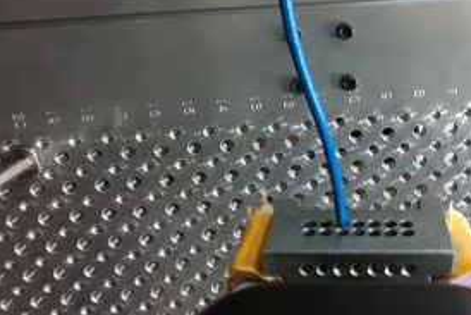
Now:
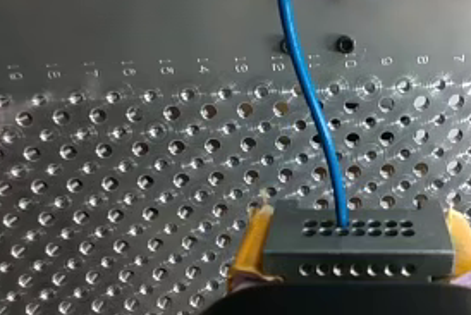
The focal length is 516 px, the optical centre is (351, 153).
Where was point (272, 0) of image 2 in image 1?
[281, 45]
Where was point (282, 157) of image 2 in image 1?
[295, 183]
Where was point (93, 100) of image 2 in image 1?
[124, 139]
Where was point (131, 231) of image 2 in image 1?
[161, 253]
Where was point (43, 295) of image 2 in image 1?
[83, 311]
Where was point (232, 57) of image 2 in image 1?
[247, 97]
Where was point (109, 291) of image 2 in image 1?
[141, 305]
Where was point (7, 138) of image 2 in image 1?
[47, 175]
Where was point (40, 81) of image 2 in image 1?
[75, 124]
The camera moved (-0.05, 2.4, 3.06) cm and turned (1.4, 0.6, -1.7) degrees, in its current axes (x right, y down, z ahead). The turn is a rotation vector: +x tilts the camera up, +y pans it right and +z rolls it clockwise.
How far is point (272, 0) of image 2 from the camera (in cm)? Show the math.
Same point in image 1: (281, 45)
Lens distortion: small
With the camera's turn undone = (281, 45) rotated by (-1.4, -0.6, 1.7) degrees = (279, 56)
Disparity in y = 56 - 0 = 56 px
Pixels from centre = 56 - 153 = -97 px
Depth = (focal length * move down - pixels from centre * move ahead) / disparity = (516 * 2.4 - (-97) * 3.06) / 56 = (1238.4 - (-296.82)) / 56 = 1535.22 / 56 = 27.4 cm
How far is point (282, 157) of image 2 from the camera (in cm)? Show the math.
Same point in image 1: (295, 183)
Lens distortion: small
With the camera's turn undone = (295, 183) rotated by (-1.4, -0.6, 1.7) degrees = (288, 194)
Disparity in y = 194 - 157 = 37 px
Pixels from centre = 194 - 153 = 41 px
Depth = (focal length * move down - pixels from centre * move ahead) / disparity = (516 * 2.4 - 41 * 3.06) / 37 = (1238.4 - 125.46) / 37 = 1112.94 / 37 = 30.1 cm
